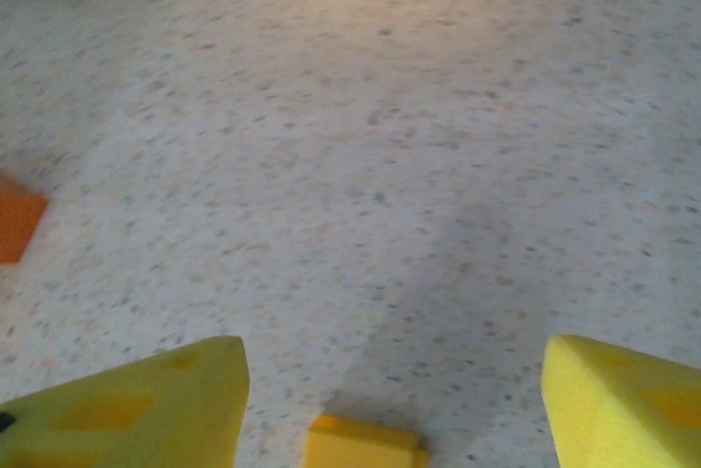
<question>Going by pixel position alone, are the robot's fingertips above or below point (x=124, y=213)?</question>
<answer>below</answer>
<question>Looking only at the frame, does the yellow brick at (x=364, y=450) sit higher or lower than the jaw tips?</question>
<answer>lower</answer>
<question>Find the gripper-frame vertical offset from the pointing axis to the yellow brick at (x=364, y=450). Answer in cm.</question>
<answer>8.8 centimeters down</answer>
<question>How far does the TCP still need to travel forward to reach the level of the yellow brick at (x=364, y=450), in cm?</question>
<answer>4.3 centimeters</answer>
